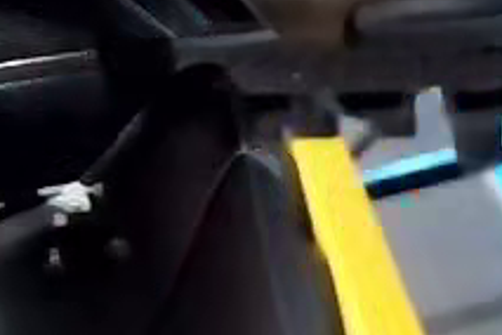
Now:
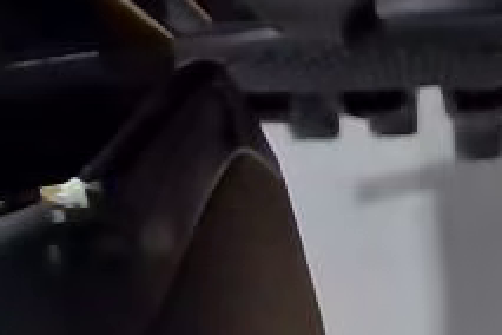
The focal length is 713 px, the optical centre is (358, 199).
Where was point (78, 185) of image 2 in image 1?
on the gripper
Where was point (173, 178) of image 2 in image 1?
on the gripper
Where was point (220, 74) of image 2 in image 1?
on the gripper
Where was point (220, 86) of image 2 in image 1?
on the gripper
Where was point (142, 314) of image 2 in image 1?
on the gripper
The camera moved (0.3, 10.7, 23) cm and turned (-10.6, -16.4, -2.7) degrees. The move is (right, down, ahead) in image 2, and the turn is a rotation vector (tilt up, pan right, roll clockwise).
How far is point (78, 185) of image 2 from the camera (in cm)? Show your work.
Match in image 1: it moves with the camera, so can't triangulate
Estimated depth ~ 5.5 cm
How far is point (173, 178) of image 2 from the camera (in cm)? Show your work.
Match in image 1: it moves with the camera, so can't triangulate
Estimated depth ~ 6.1 cm
